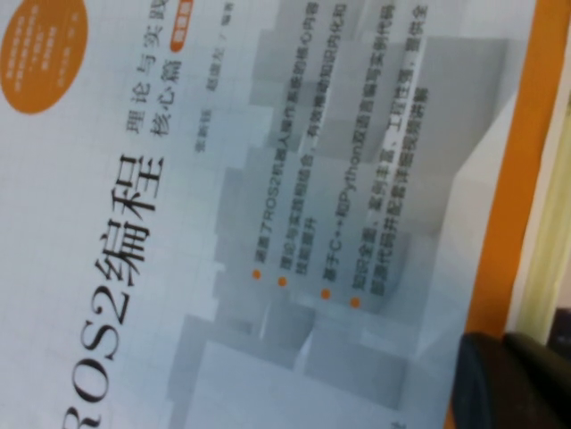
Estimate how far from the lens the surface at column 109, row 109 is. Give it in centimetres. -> Roughly 17.7 cm from the viewpoint.
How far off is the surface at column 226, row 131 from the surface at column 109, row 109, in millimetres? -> Approximately 46 mm.
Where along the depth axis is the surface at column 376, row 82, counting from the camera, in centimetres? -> It's roughly 13.8 cm from the lens.
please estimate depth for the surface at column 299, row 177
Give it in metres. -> The surface at column 299, row 177 sits about 0.145 m away.
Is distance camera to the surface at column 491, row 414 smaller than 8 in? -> Yes.
